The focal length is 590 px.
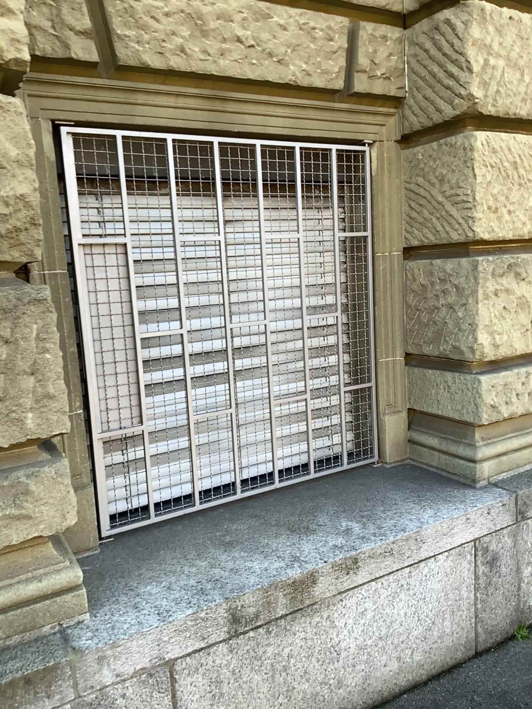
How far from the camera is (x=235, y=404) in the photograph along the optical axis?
8.48 ft

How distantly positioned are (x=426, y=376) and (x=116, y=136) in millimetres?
1702

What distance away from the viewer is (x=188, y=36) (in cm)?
212

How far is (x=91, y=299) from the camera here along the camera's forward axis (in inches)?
83.9

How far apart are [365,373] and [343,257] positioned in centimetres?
60

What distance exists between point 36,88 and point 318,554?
184 cm

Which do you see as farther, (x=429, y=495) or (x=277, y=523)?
(x=429, y=495)

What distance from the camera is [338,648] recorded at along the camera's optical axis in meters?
2.06

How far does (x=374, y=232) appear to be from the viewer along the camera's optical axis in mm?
2803

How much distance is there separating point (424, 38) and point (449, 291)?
1074 mm

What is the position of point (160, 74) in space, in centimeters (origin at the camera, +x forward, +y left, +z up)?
(213, 38, 98)

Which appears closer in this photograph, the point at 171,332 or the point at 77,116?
the point at 77,116

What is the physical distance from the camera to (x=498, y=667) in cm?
233

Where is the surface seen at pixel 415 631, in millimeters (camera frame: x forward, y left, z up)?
(2258, -579, -1095)

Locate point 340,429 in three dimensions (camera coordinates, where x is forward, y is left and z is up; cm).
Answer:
(296, -38, -42)

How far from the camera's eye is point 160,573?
197 centimetres

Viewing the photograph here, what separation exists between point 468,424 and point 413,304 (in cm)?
59

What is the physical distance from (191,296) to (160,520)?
0.93m

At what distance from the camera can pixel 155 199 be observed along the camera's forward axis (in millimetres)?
2365

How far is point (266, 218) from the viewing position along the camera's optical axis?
8.71 ft

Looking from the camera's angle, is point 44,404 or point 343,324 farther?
point 343,324

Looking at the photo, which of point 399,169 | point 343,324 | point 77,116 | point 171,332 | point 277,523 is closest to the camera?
point 77,116

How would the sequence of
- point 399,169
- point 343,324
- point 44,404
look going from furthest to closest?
point 343,324 > point 399,169 > point 44,404
